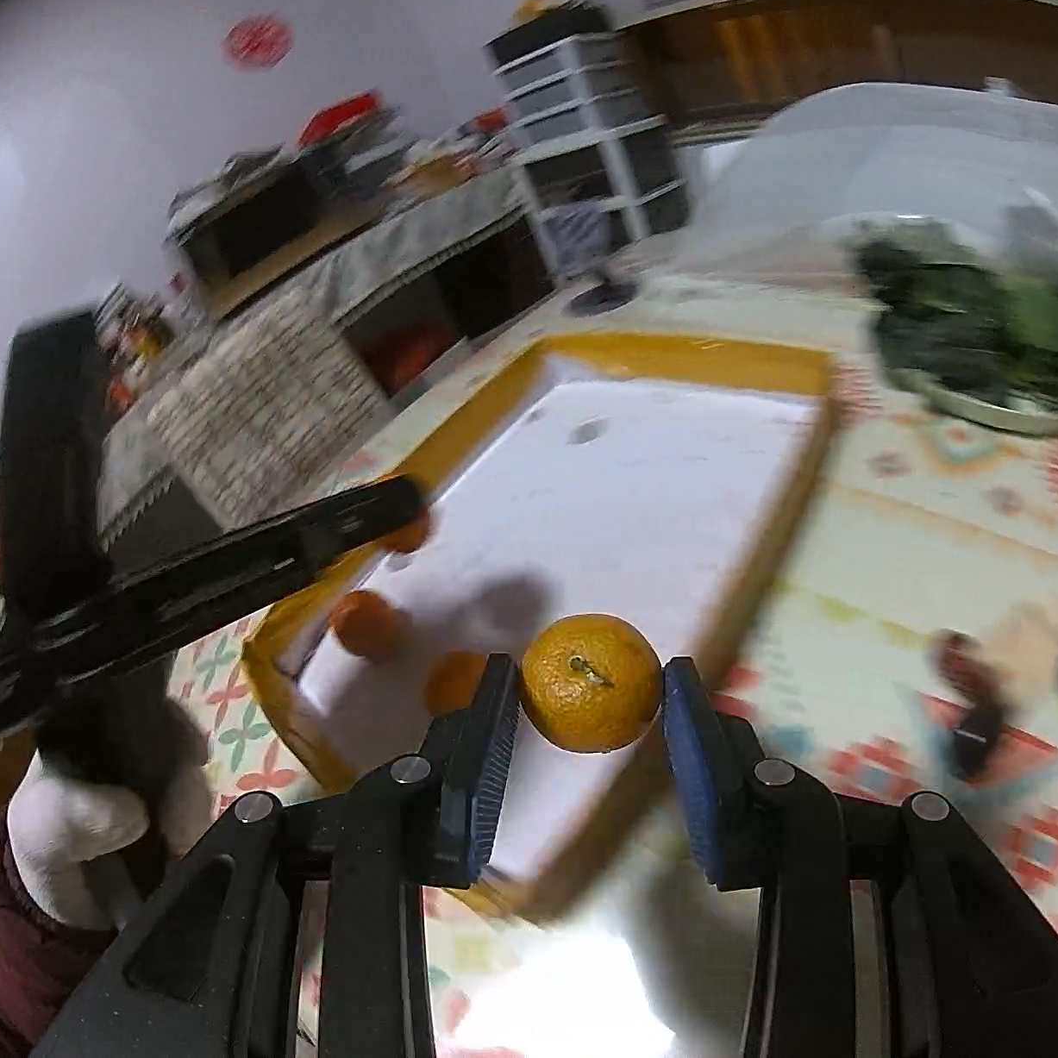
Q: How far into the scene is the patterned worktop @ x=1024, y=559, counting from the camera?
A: The depth of the patterned worktop @ x=1024, y=559 is 187 millimetres.
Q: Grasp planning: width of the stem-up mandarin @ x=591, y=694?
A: The width of the stem-up mandarin @ x=591, y=694 is 31 millimetres.
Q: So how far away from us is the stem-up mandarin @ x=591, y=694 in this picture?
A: The z-distance from the camera to the stem-up mandarin @ x=591, y=694 is 107 millimetres.
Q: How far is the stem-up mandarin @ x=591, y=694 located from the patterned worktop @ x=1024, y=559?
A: From the stem-up mandarin @ x=591, y=694 to the patterned worktop @ x=1024, y=559 it is 223 millimetres.
